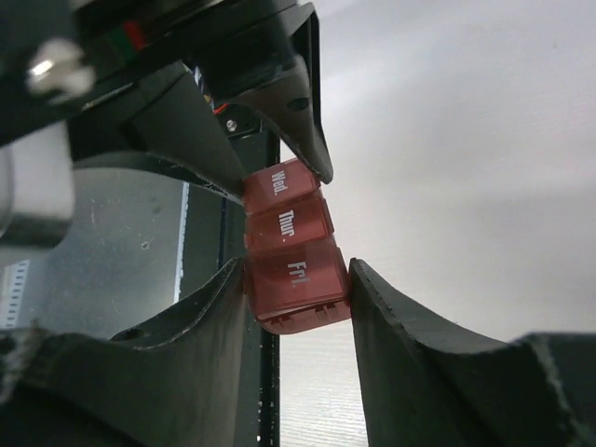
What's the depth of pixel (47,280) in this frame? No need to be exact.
58 centimetres.
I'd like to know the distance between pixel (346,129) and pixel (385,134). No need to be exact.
5 centimetres.
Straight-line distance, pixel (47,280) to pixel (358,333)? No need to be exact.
62 centimetres.
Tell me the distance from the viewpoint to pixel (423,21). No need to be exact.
40 centimetres.
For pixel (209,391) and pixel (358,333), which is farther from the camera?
Pixel (358,333).
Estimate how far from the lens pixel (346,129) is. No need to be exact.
41 centimetres.
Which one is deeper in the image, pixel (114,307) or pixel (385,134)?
Pixel (114,307).
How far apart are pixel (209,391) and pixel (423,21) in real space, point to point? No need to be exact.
44 centimetres.
